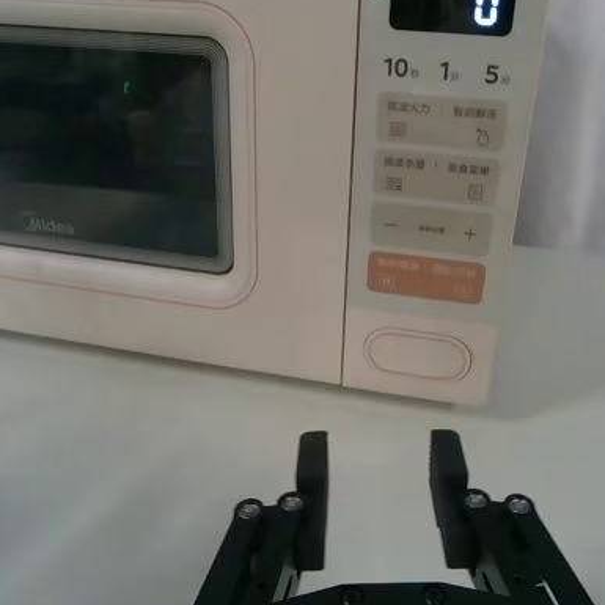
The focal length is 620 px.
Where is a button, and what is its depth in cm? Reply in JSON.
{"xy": [407, 352], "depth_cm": 33.3}
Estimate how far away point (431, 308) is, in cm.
32.0
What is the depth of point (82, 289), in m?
0.364
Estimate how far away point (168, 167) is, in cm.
32.8
